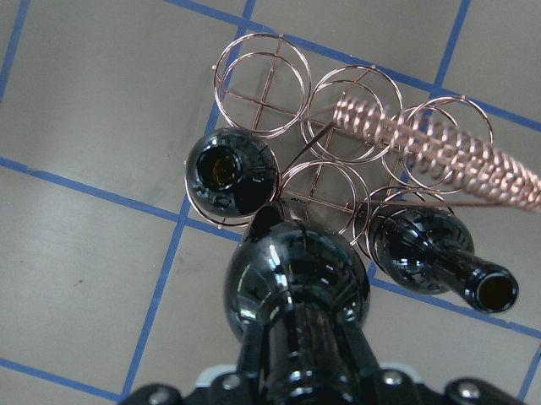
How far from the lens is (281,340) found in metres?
0.129

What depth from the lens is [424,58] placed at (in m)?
0.452

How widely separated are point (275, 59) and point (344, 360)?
0.387m

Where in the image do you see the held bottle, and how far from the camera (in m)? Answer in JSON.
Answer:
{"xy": [296, 287], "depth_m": 0.167}

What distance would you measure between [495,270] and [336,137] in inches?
10.72

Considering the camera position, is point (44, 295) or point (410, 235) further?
point (44, 295)

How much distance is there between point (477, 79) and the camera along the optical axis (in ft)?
1.492

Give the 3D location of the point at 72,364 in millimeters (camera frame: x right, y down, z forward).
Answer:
(-251, 204, 479)

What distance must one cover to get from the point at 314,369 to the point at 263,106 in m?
0.379

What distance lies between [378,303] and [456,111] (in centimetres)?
24.7

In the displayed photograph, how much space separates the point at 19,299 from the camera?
471mm

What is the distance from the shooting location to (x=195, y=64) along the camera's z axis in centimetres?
44.9

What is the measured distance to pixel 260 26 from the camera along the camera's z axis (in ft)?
1.461

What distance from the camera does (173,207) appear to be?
46.3cm

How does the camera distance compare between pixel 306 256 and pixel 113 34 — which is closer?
pixel 306 256

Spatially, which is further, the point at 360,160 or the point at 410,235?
the point at 360,160

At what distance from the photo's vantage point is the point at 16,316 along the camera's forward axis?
0.473 metres

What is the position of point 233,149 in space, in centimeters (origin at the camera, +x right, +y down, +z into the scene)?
(-2.2, -2.7, 20.7)
